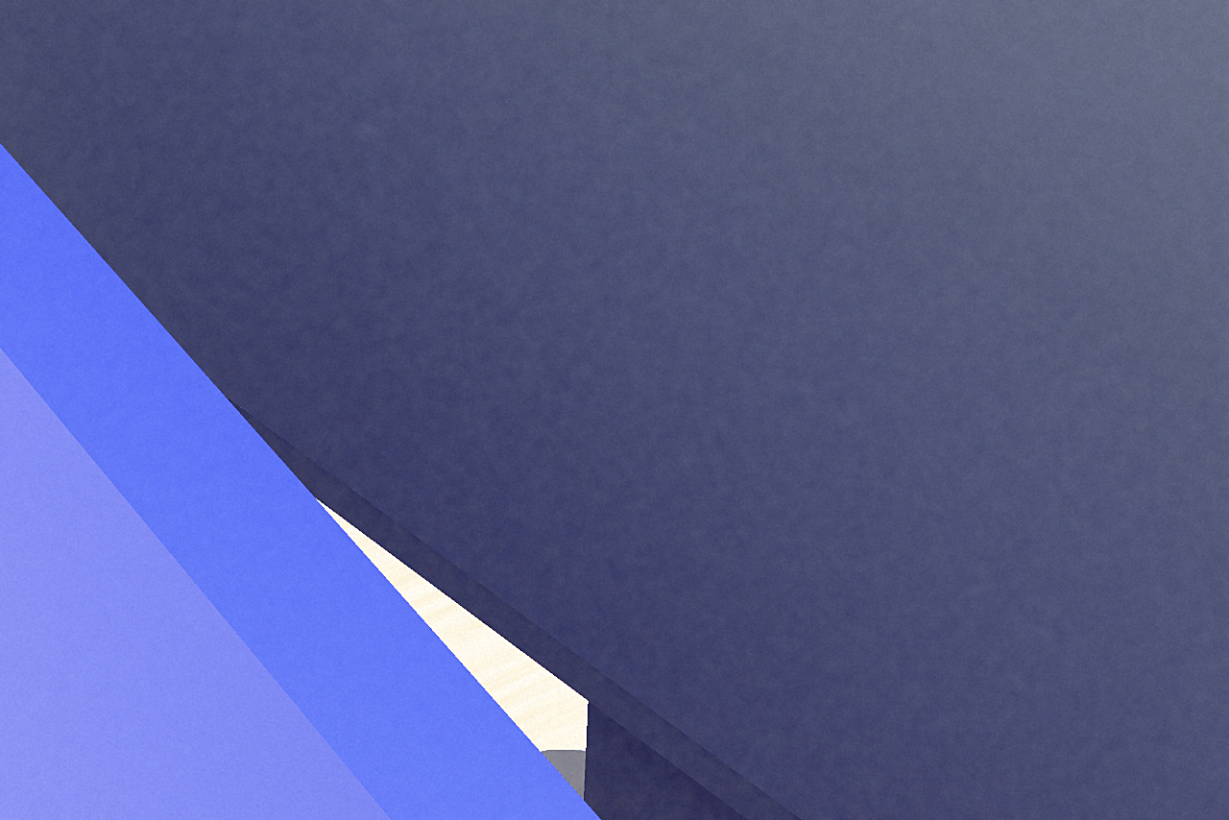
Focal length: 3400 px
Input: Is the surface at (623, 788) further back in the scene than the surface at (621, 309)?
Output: yes
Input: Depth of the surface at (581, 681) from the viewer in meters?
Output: Maybe 0.67 meters.
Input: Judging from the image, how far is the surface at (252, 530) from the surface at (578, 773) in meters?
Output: They're about 0.43 meters apart.
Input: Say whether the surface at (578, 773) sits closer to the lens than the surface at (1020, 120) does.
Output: no
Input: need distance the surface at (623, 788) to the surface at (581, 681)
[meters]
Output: 0.04 meters
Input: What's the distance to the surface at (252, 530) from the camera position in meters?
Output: About 0.42 meters.
